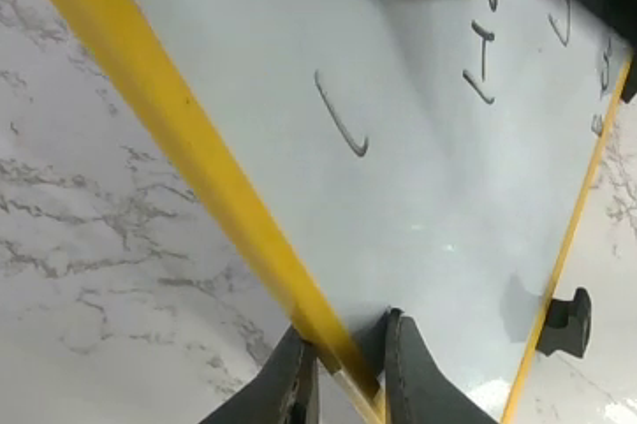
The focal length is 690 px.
State the distance between the gripper fingertips and the whiteboard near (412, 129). Answer in inches.
1.8 in
